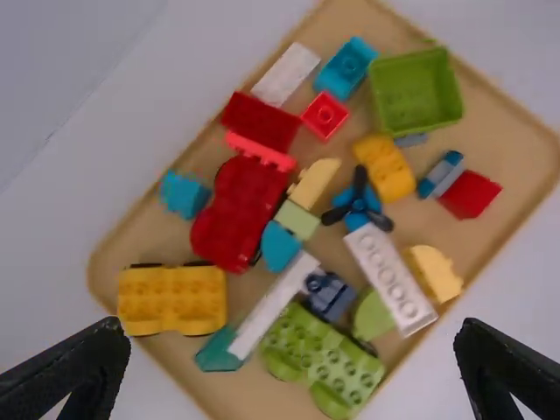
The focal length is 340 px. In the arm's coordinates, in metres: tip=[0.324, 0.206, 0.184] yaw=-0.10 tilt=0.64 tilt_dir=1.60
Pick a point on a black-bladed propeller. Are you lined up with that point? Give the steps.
Black-bladed propeller: pixel (358, 201)
Spot straight below the gripper: (311, 296)
Gap right in the image ≈ 0.040 m
Gap up in the image ≈ 0.078 m
Image right, in the arm's axes = (cos(yaw), sin(yaw)) = (cos(-0.10), sin(-0.10)) = (0.995, -0.100)
Image up, in the arm's axes = (-sin(yaw), cos(yaw)) = (0.100, 0.995)
Move = gap right × image right + gap up × image up = 0.040 × (0.995, -0.100) + 0.078 × (0.100, 0.995) = (0.048, 0.074) m
Goal = tip + move = (0.324, 0.206) + (0.048, 0.074) = (0.372, 0.280) m
Length of the move = √(0.048² + 0.074²) = 0.088 m
Lined up (within 0.02 m)? 0.088 ≥ 0.02, so no
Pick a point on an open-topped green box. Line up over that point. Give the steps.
Open-topped green box: pixel (416, 90)
Spot straight below the gripper: (311, 296)
Gap right in the image ≈ 0.089 m
Gap up in the image ≈ 0.165 m
Image right, in the arm's axes = (cos(yaw), sin(yaw)) = (cos(-0.10), sin(-0.10)) = (0.995, -0.100)
Image up, in the arm's axes = (-sin(yaw), cos(yaw)) = (0.100, 0.995)
Move = gap right × image right + gap up × image up = 0.089 × (0.995, -0.100) + 0.165 × (0.100, 0.995) = (0.105, 0.155) m
Goal = tip + move = (0.324, 0.206) + (0.105, 0.155) = (0.429, 0.361) m
Length of the move = √(0.105² + 0.155²) = 0.187 m
Lined up to begin with (within 0.02 m)? 0.187 ≥ 0.02, so no
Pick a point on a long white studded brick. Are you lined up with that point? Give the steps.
Long white studded brick: pixel (391, 276)
Spot straight below the gripper: (311, 296)
Gap right in the image ≈ 0.066 m
Gap up in the image ≈ 0.016 m
Image right, in the arm's axes = (cos(yaw), sin(yaw)) = (cos(-0.10), sin(-0.10)) = (0.995, -0.100)
Image up, in the arm's axes = (-sin(yaw), cos(yaw)) = (0.100, 0.995)
Move = gap right × image right + gap up × image up = 0.066 × (0.995, -0.100) + 0.016 × (0.100, 0.995) = (0.067, 0.009) m
Goal = tip + move = (0.324, 0.206) + (0.067, 0.009) = (0.391, 0.215) m
Length of the move = √(0.067² + 0.009²) = 0.068 m
Lined up (within 0.02 m)? 0.068 ≥ 0.02, so no
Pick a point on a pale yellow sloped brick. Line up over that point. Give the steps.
Pale yellow sloped brick: pixel (314, 183)
Spot straight below the gripper: (311, 296)
Gap right in the image ≈ 0.004 m
Gap up in the image ≈ 0.094 m
Image right, in the arm's axes = (cos(yaw), sin(yaw)) = (cos(-0.10), sin(-0.10)) = (0.995, -0.100)
Image up, in the arm's axes = (-sin(yaw), cos(yaw)) = (0.100, 0.995)
Move = gap right × image right + gap up × image up = 0.004 × (0.995, -0.100) + 0.094 × (0.100, 0.995) = (0.013, 0.093) m
Goal = tip + move = (0.324, 0.206) + (0.013, 0.093) = (0.337, 0.299) m
Length of the move = √(0.013² + 0.093²) = 0.094 m
Lined up to begin with (within 0.02 m)? 0.094 ≥ 0.02, so no
